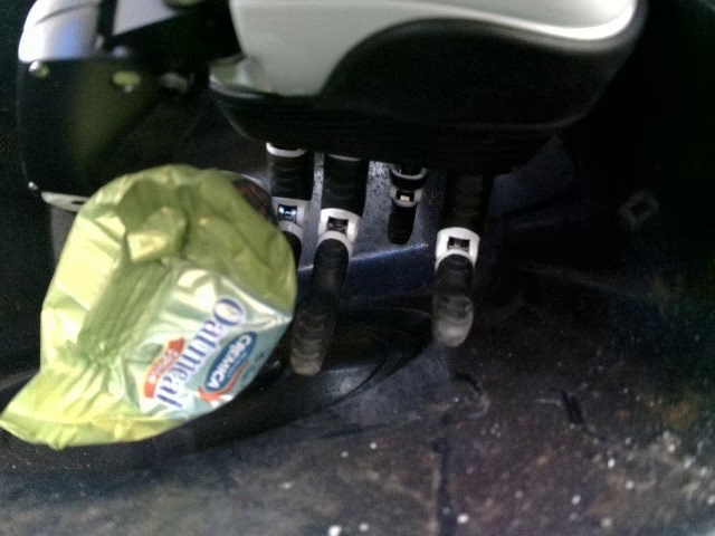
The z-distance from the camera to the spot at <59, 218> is 267 millimeters.
